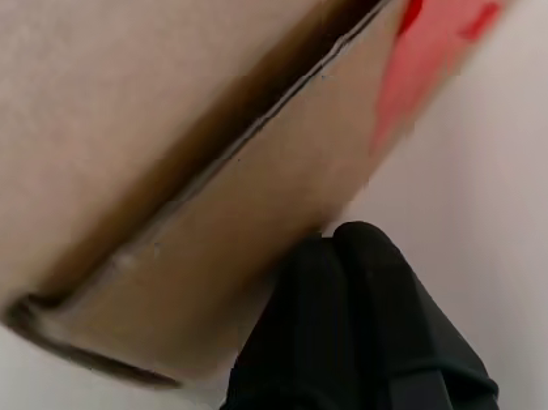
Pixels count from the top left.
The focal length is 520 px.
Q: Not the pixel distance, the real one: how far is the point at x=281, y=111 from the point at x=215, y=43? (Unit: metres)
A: 0.011
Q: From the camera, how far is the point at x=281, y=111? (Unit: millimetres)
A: 59
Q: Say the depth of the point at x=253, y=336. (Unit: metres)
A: 0.062
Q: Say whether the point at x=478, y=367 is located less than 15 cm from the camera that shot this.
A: Yep.
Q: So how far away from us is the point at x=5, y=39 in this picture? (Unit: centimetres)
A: 6.5
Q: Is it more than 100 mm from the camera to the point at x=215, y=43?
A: Nope.
